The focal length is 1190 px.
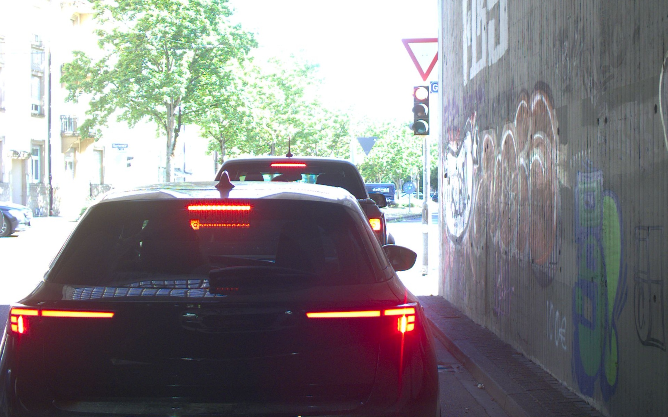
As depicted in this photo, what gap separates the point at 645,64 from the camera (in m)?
6.66

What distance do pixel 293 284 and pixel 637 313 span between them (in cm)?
305

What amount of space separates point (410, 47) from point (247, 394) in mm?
15413

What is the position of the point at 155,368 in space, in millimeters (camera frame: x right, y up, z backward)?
(-644, -596, -4360)

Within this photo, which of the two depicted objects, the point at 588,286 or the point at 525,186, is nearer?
the point at 588,286

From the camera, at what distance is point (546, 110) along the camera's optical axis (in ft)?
30.9

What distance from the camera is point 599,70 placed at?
25.3 ft

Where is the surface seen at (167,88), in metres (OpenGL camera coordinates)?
(-7.39, 5.17, -53.69)

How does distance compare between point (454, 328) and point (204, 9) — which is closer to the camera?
point (454, 328)

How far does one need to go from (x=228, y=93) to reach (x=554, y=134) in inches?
2062

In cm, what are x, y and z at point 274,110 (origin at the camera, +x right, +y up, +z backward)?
(-315, 510, -6539)

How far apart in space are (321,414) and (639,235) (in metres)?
3.04

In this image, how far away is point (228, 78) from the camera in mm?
56088

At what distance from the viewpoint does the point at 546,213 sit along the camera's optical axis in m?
9.43

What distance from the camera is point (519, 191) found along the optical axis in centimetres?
1070

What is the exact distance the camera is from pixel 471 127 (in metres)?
13.7

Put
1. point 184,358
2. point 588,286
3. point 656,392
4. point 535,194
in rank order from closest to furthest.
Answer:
point 184,358, point 656,392, point 588,286, point 535,194

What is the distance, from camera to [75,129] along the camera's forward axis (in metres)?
62.1

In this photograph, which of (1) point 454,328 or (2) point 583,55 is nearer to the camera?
(2) point 583,55

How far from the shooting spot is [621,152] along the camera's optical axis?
23.2ft

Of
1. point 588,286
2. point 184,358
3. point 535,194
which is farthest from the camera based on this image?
point 535,194

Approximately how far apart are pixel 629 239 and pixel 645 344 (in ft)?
2.12

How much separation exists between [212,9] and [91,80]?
659 centimetres
